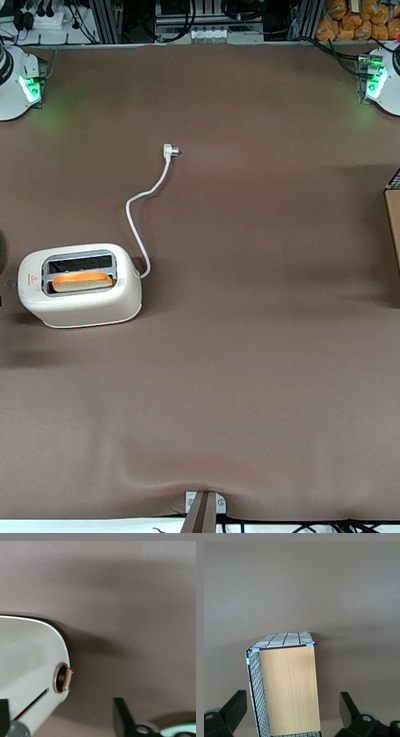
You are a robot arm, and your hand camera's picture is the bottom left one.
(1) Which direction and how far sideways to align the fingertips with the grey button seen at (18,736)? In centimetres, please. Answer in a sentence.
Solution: Relative to the jaws, the side-to-side position of the grey button seen at (18,736) is 4.0 cm left.
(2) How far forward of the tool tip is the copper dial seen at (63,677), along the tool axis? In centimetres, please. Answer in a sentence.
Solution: The axial distance from the jaws to the copper dial seen at (63,677) is 12.4 cm.
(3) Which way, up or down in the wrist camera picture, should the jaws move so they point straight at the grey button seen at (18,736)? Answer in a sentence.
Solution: In this camera frame, the fingers aim at the grey button seen at (18,736) once they move down.
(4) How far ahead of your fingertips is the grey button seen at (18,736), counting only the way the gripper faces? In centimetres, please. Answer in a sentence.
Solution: Depth-wise, along the approach, the grey button seen at (18,736) lies in front of the fingers by 2.3 cm.
